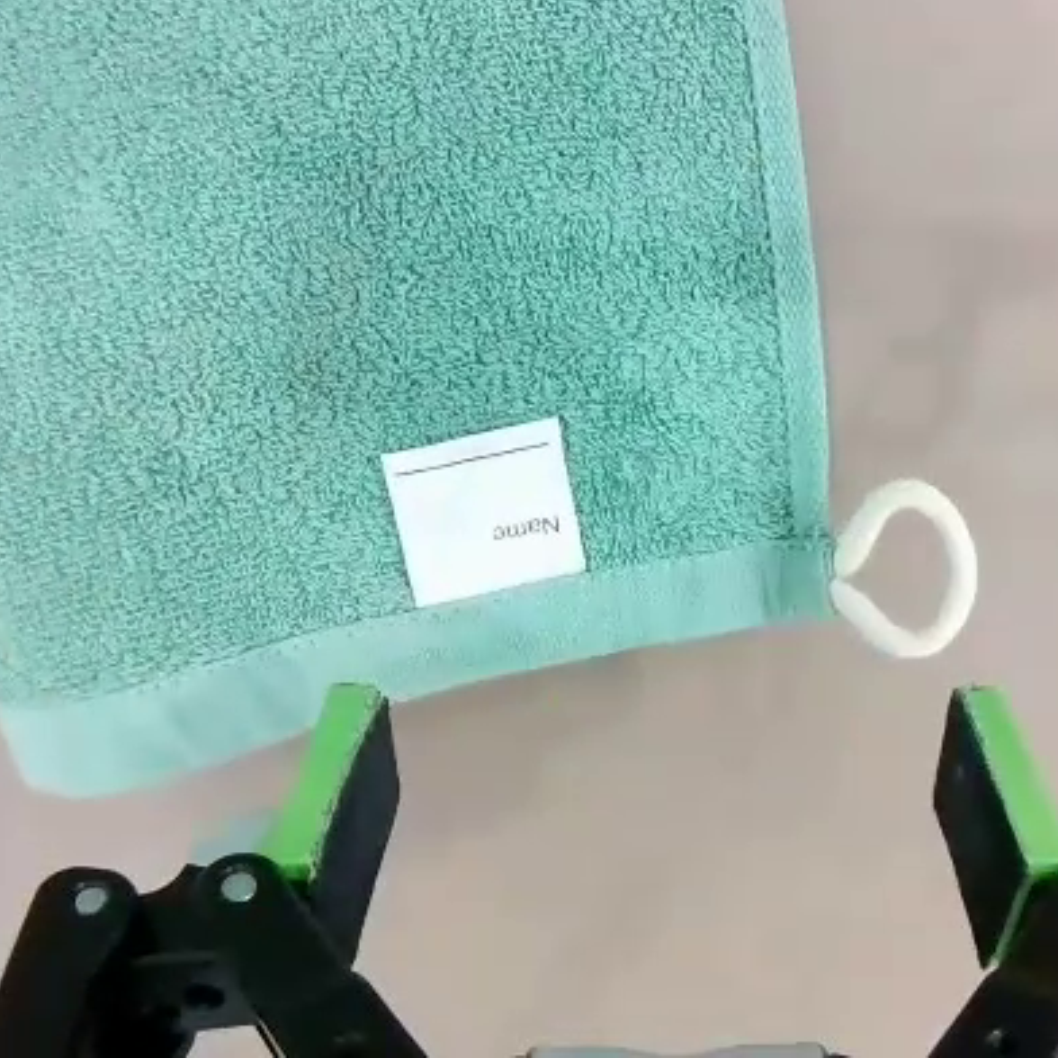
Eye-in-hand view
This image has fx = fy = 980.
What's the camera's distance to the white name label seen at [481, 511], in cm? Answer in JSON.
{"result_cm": 17.7}
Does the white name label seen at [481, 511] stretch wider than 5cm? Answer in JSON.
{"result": false}
